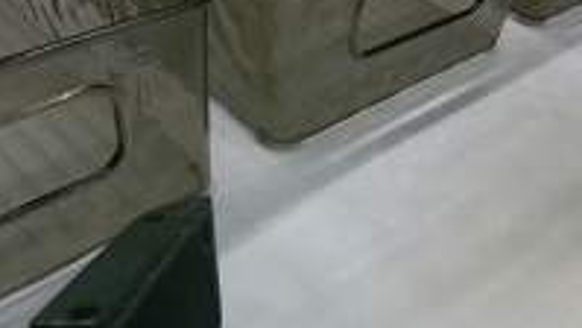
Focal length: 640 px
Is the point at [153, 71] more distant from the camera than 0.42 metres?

No.

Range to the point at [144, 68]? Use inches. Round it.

7 inches.

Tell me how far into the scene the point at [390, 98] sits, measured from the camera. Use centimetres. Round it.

28 centimetres.

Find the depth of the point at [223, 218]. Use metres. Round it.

0.23 metres.

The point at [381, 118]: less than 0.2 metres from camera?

No.

